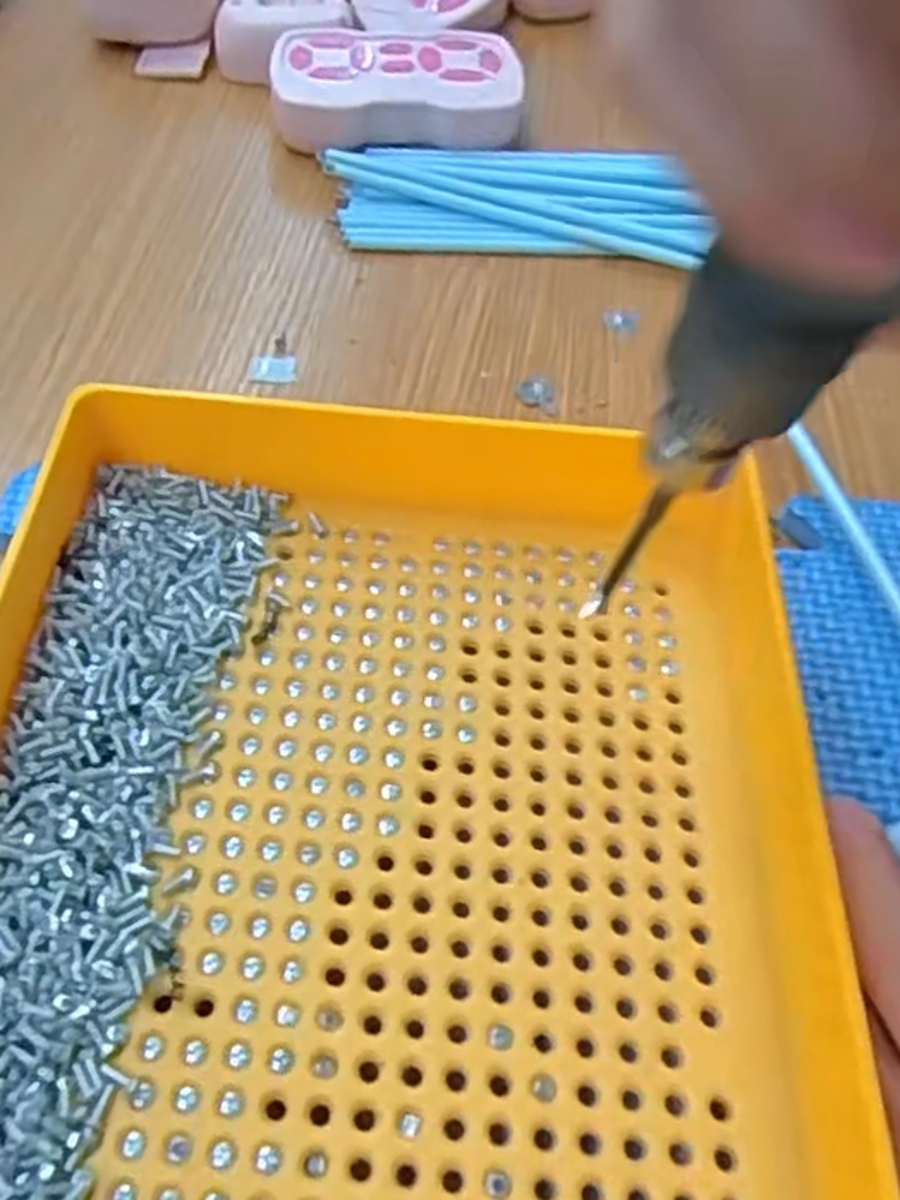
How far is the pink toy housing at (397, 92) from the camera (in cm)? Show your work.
Edges: (270, 92), (524, 92)
Real size ≈ 9.1 cm
Size in the image = 524 − 270 = 254 px
Focal length ≈ 1070 px
Depth = focal length × real size / size in the image = 1070 × 9.1 / 254 = 38.3 cm
